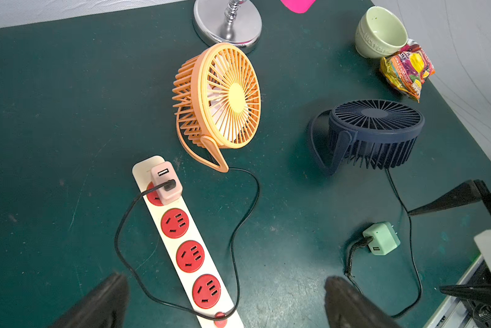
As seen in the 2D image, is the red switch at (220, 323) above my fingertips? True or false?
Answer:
false
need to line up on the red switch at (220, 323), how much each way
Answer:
0.8 cm left, 17.9 cm down
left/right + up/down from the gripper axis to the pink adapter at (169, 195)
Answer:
6.5 cm left, 4.2 cm down
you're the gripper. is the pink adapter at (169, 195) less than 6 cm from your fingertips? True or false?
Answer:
false
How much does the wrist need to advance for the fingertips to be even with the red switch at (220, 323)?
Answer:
about 8.2 cm
